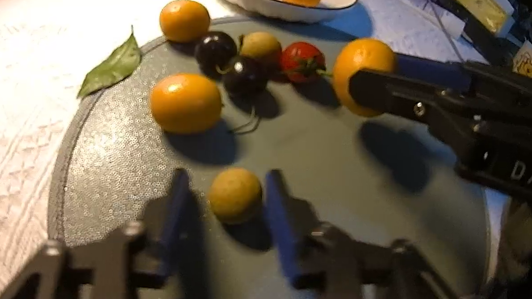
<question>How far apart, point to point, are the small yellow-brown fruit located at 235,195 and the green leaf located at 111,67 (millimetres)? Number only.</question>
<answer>121</answer>
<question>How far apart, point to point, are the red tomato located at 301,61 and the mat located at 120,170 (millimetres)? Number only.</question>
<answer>121</answer>
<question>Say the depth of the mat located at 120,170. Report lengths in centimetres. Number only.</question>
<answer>13.0</answer>
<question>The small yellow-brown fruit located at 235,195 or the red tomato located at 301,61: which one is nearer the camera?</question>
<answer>small yellow-brown fruit</answer>
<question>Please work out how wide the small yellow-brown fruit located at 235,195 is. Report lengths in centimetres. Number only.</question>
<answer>2.2</answer>
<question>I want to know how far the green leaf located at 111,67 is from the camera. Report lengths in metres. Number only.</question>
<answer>0.172</answer>
